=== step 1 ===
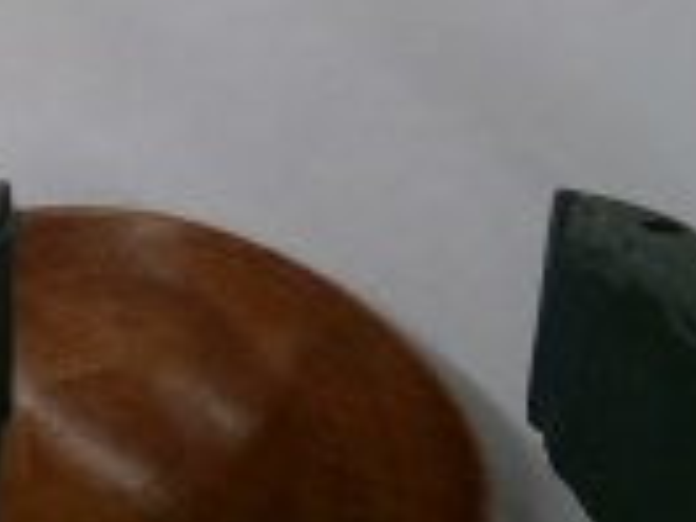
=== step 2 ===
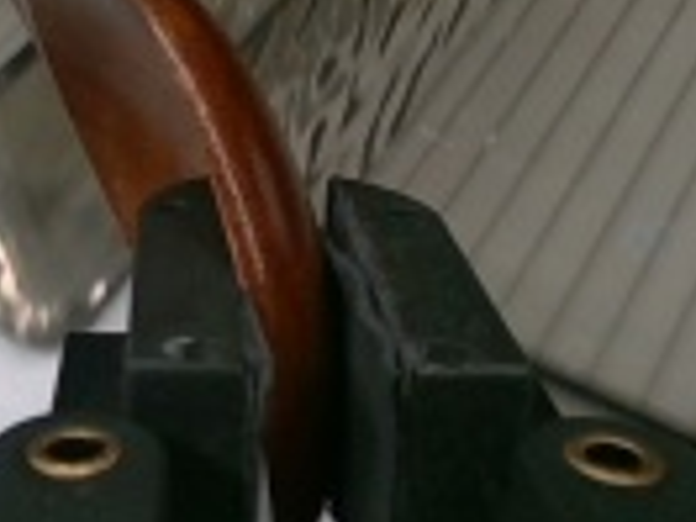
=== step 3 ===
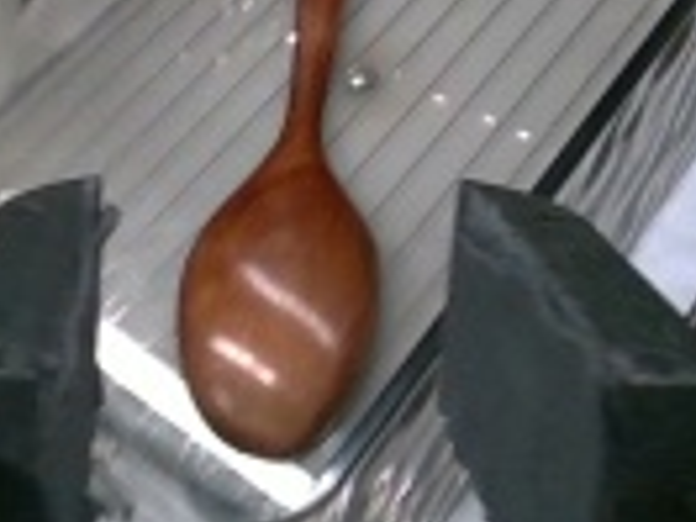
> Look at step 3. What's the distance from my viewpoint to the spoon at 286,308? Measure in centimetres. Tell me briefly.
22.9 cm or so.
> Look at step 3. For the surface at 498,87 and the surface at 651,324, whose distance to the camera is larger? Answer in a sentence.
The surface at 498,87 is further away.
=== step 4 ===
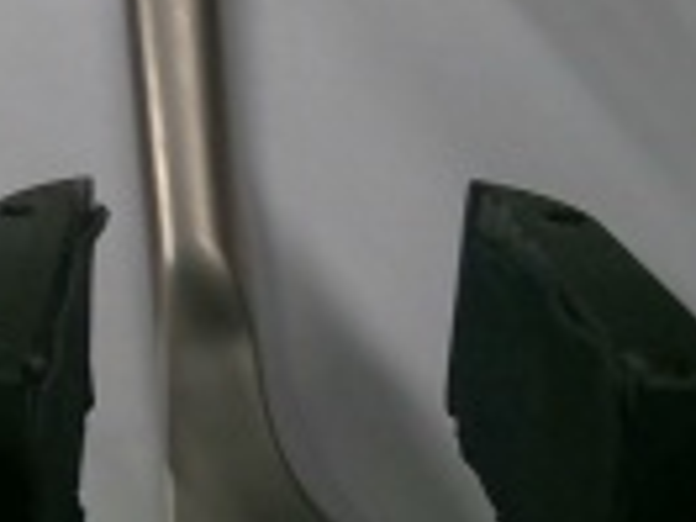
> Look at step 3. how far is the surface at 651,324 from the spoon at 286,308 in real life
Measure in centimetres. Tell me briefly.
Estimated: 15.1 cm.
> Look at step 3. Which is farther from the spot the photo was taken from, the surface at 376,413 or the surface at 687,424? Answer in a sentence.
The surface at 376,413 lies farther out.
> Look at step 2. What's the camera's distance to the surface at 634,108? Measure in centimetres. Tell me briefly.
26.7 cm, roughly.
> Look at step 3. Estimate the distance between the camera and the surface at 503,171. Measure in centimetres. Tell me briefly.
About 26.7 cm from the camera.
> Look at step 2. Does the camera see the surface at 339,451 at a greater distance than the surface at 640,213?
No.
